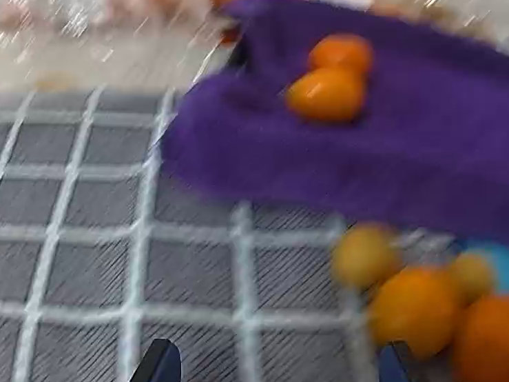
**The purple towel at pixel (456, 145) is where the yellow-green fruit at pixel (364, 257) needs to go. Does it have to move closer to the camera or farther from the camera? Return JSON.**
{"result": "farther"}

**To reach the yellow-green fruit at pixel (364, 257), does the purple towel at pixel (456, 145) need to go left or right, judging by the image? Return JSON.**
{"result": "left"}

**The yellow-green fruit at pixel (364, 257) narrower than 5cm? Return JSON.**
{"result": true}

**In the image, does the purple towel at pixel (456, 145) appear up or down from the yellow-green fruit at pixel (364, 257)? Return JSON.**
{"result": "up"}

